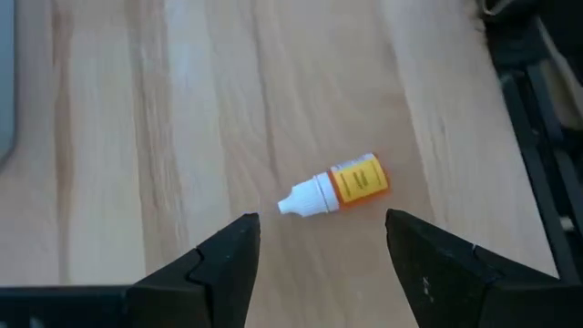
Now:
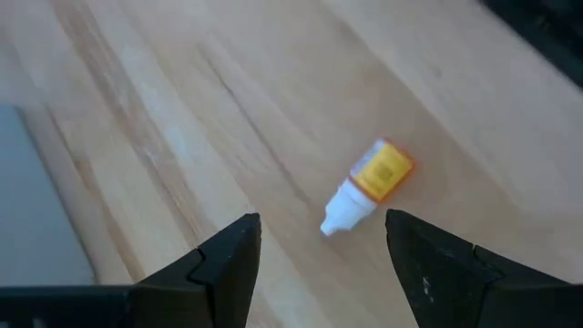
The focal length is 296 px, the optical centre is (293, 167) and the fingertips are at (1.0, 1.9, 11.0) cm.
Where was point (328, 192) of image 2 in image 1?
[301, 176]
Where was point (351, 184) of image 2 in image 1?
[327, 177]
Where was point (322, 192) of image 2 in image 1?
[295, 174]
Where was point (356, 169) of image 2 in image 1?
[338, 167]
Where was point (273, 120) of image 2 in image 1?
[284, 90]
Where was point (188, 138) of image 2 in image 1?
[192, 61]
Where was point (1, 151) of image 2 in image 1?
out of view
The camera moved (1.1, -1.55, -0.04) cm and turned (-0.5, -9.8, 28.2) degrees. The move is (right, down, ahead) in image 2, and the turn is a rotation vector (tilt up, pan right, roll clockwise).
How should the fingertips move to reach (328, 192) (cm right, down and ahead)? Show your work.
Same point in image 1: (301, 176)
Lens distortion: small
With the camera's turn undone = (301, 176) rotated by (0.5, 9.8, -28.2) degrees = (353, 156)
Shift in y = 156 - 192 = -36 px
Pixels from centre = 156 - 167 = -11 px
Depth = (focal length × move down - pixels from centre × move ahead) / shift = (296 × (-1.55) - (-11) × (-0.04)) / (-36) = (-458.8 - 0.44) / (-36) = -459.24 / (-36) = 12.8 cm
Right of the camera = (x - centre x) × depth / focal length = (328 - 293) × 12.8 / 296 = 1.5 cm
Down from the camera = (y - centre y) × depth / focal length = (192 - 167) × 12.8 / 296 = 1.1 cm
From the fingertips = (right, down, depth) - fingertips = (1.5, 1.1, 12.8) - (1.0, 1.9, 11.0) = (0.5, -0.8, 1.8) cm
Between the fingers? no
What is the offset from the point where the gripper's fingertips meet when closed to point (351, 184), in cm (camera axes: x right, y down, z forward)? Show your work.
Same point in image 1: (327, 177)
Lens distortion: small
With the camera's turn undone = (327, 177) rotated by (0.5, 9.8, -28.2) degrees = (378, 144)
Shift in y = 144 - 184 = -40 px
Pixels from centre = 144 - 167 = -23 px
Depth = (focal length × move down - pixels from centre × move ahead) / shift = (296 × (-1.55) - (-23) × (-0.04)) / (-40) = (-458.8 - 0.92) / (-40) = -459.72 / (-40) = 11.5 cm
Right of the camera = (x - centre x) × depth / focal length = (351 - 293) × 11.5 / 296 = 2.3 cm
Down from the camera = (y - centre y) × depth / focal length = (184 - 167) × 11.5 / 296 = 0.7 cm
From the fingertips = (right, down, depth) - fingertips = (2.3, 0.7, 11.5) - (1.0, 1.9, 11.0) = (1.3, -1.2, 0.5) cm
Between the fingers? maybe
